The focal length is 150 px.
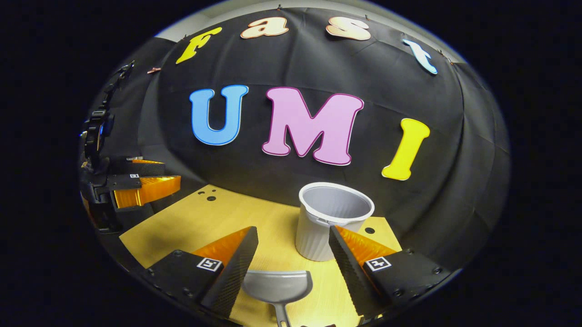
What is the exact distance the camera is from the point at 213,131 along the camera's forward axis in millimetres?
563

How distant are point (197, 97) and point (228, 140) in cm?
28.8

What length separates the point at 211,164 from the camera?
674 mm

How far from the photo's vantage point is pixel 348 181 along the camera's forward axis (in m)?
0.60

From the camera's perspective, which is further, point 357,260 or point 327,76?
point 327,76

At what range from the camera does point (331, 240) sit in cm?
13.0

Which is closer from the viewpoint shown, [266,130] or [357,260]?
[357,260]

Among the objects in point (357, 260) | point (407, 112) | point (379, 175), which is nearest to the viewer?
point (357, 260)

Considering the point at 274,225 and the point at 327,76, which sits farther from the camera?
the point at 274,225

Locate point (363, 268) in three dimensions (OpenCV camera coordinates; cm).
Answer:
(4.7, 7.6, 6.4)

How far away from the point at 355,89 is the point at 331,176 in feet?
1.35

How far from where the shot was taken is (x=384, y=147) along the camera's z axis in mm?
494

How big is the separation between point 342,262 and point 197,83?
80.2 cm

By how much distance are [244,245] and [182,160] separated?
874 millimetres

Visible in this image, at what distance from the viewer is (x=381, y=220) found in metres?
0.62

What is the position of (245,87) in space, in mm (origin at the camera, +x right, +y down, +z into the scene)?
(-183, -356, 474)

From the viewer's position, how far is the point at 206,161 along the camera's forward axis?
67.0cm

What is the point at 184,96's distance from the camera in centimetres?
49.3

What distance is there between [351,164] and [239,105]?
20.88 inches

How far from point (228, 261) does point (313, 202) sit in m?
0.43

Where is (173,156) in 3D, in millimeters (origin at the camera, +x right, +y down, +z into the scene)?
(-758, -74, 699)

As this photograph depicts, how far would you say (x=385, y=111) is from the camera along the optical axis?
42.9cm

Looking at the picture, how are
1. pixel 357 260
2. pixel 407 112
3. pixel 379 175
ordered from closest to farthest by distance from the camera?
pixel 357 260
pixel 407 112
pixel 379 175
